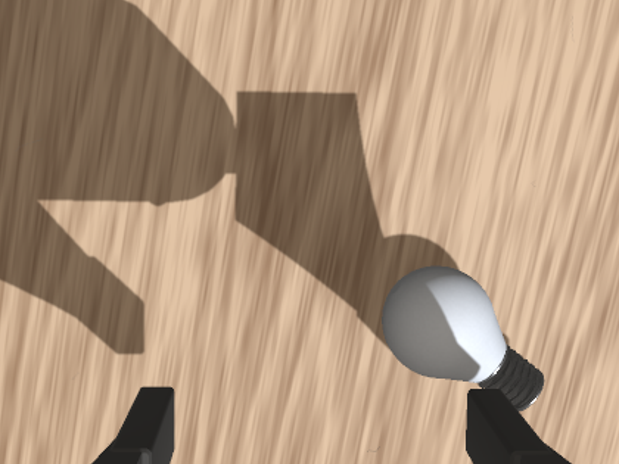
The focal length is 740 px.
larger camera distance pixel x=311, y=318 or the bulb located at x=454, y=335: pixel x=311, y=318
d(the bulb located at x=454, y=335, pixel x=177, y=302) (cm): 6.8
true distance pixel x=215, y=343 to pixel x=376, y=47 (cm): 8.2
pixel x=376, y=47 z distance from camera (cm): 17.2
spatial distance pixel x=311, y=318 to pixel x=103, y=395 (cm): 5.6
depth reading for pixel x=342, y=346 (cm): 18.6
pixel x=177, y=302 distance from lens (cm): 18.3
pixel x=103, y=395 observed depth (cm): 18.7
